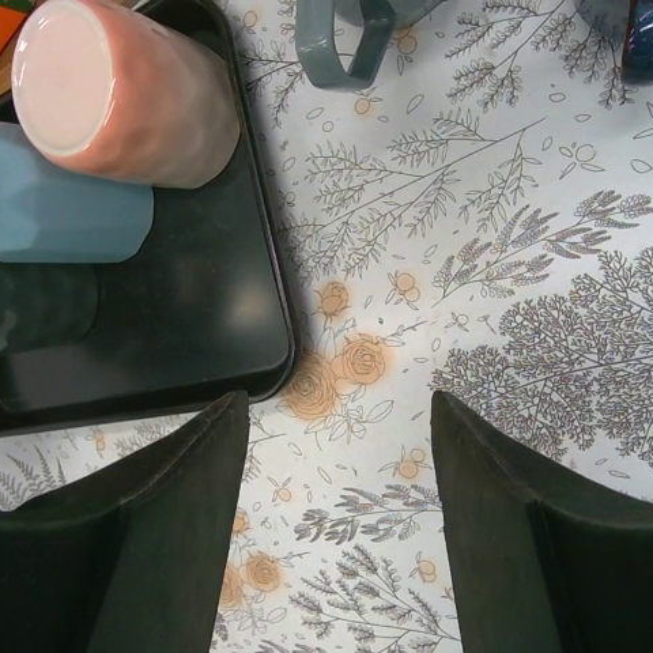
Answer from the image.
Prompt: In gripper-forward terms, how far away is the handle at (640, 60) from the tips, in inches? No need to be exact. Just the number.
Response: 4

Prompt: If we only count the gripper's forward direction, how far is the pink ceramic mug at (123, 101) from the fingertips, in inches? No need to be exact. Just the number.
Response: 6

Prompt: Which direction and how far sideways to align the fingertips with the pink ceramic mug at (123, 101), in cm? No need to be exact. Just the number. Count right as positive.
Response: -10

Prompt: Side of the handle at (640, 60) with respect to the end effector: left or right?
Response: right

